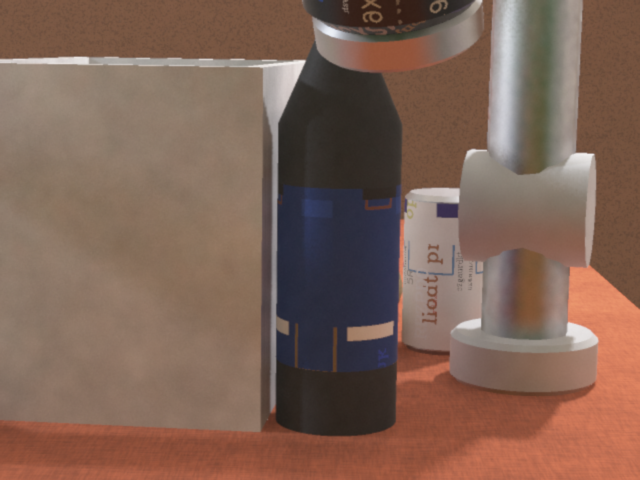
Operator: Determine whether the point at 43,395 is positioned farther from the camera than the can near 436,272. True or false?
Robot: False
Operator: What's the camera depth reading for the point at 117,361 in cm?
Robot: 81.6
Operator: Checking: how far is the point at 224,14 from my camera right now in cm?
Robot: 331.1
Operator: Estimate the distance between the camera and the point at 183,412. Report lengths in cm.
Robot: 81.6
